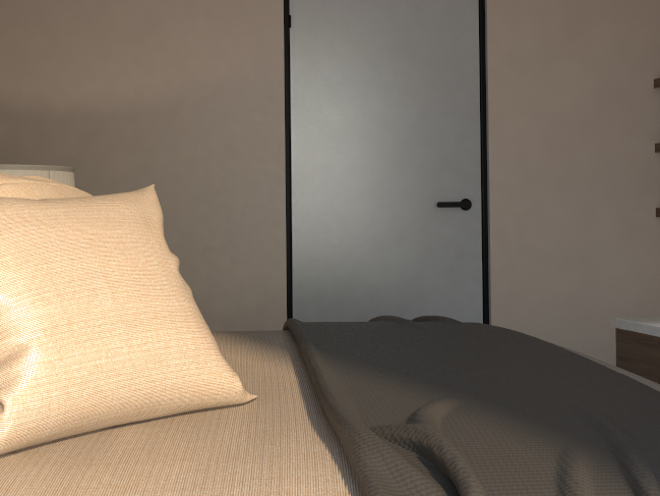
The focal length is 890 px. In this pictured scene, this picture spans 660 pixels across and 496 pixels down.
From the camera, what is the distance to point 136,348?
52.7 inches

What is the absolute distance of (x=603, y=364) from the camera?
2.02m

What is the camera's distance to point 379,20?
14.2 ft

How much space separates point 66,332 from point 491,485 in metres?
0.61

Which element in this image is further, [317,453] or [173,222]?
[173,222]

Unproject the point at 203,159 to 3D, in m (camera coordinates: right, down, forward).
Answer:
(-0.59, -0.42, 4.24)

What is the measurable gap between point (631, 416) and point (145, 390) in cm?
73

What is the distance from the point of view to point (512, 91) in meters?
4.34

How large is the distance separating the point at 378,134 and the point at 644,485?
134 inches

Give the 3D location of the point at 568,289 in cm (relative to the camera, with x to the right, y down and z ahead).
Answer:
(119, 21, 441)

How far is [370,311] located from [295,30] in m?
1.41

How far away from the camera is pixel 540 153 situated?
437cm

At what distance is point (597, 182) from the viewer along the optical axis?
440 cm

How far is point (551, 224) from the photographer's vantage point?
4389mm

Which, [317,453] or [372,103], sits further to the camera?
[372,103]

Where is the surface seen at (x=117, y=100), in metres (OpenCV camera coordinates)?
(-0.98, -0.69, 4.20)

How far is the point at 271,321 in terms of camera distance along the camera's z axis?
14.1ft

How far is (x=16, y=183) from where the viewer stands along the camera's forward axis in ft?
5.43

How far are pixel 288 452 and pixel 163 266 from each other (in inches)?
15.5

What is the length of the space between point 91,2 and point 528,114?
215cm
